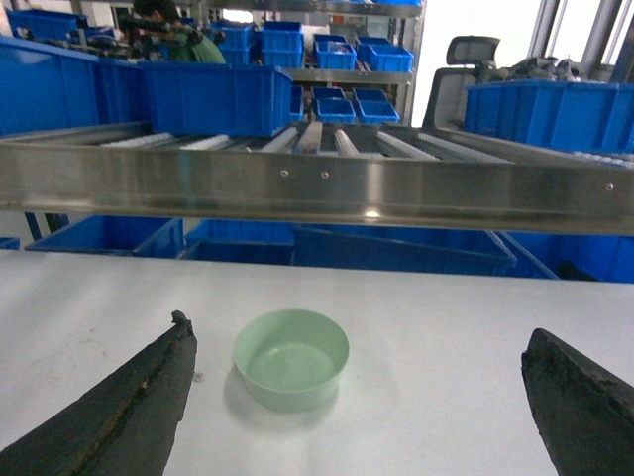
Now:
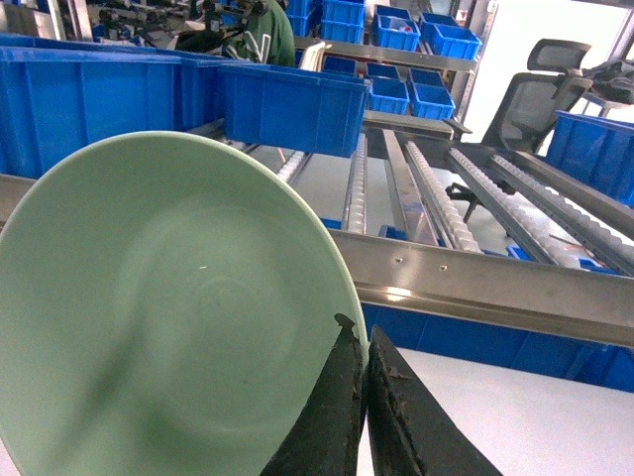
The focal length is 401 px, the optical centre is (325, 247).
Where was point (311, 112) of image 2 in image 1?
[228, 96]
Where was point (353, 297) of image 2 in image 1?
moved
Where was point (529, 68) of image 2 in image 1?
[448, 64]
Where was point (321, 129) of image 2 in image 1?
[240, 111]
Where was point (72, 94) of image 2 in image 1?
out of view
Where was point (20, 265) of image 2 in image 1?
out of view
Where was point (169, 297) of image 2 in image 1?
out of view
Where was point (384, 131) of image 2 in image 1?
[313, 122]
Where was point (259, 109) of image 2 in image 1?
[179, 99]
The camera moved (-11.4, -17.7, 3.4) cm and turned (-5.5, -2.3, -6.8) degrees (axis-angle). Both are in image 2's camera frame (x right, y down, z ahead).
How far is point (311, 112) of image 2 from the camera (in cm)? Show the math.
Match in image 1: (228, 96)
Lens distortion: small
With the camera's turn undone = (228, 96) rotated by (5.5, 2.3, 6.8) degrees = (263, 42)
Shift in y = 42 - 112 = -70 px
Pixels from centre = 42 - 247 = -205 px
Depth = (focal length · move down - pixels from centre · move ahead) / shift = (401 · (-17.7) - (-205) · 3.4) / (-70) = (-7097.7 - (-697)) / (-70) = -6400.7 / (-70) = 91.4 cm
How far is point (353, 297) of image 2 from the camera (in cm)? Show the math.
Match in image 1: it moved, so can't triangulate
Depth by eye ≈ 10.1 cm
